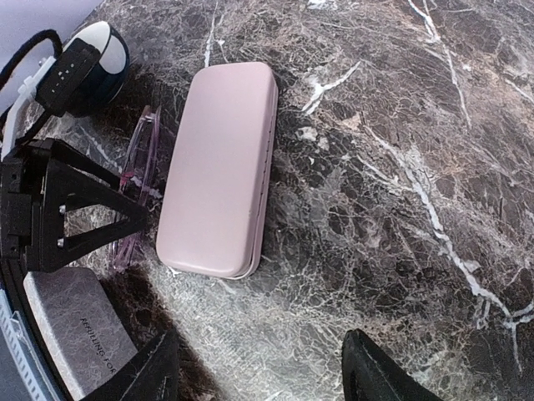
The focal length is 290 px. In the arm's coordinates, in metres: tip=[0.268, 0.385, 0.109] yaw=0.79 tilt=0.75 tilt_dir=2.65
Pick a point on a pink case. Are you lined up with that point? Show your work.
Pink case: pixel (210, 234)
Spot straight below the gripper: (297, 313)
Gap right in the image ~ -0.051 m
Gap up in the image ~ 0.053 m
Image right, in the arm's axes = (cos(yaw), sin(yaw)) = (cos(0.79), sin(0.79)) = (0.704, 0.710)
Image up, in the arm's axes = (-sin(yaw), cos(yaw)) = (-0.710, 0.704)
Move = gap right * image right + gap up * image up = -0.051 * (0.704, 0.710) + 0.053 * (-0.710, 0.704) = (-0.074, 0.001) m
Target = tip + move = (0.268, 0.385) + (-0.074, 0.001) = (0.194, 0.386) m
Distance to move = sqrt((-0.074)**2 + 0.001**2) = 0.074 m
Lined up (within 0.02 m)? 0.074 >= 0.02, so no
